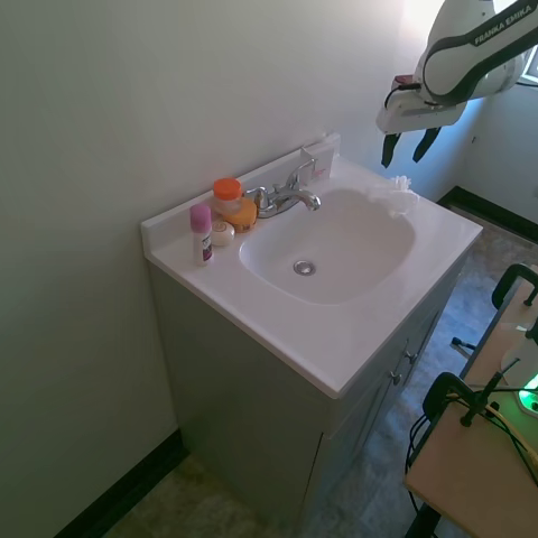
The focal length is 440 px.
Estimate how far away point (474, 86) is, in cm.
67.0
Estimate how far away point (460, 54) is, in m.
0.655
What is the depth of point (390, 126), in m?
0.852
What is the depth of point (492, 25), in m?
0.614
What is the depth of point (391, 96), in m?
0.816
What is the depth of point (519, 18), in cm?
58.7
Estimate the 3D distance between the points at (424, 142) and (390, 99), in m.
0.180
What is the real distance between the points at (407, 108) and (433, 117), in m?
0.084
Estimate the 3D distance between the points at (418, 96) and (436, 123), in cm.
9.9
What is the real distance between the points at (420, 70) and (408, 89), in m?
0.039
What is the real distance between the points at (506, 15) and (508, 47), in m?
0.041
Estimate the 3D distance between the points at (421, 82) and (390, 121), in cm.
8.8
